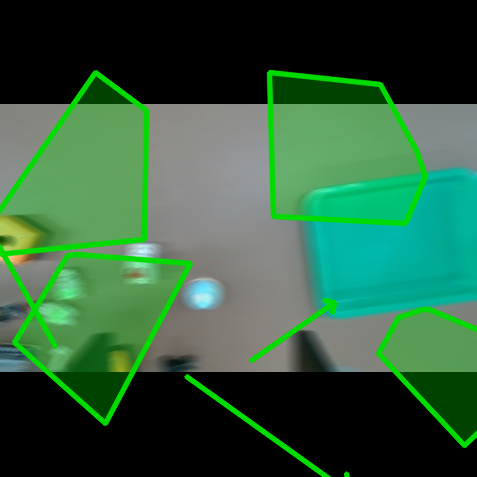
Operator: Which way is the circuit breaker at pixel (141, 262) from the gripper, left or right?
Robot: Left
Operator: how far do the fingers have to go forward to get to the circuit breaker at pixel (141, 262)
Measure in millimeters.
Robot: Approximately 414 millimeters
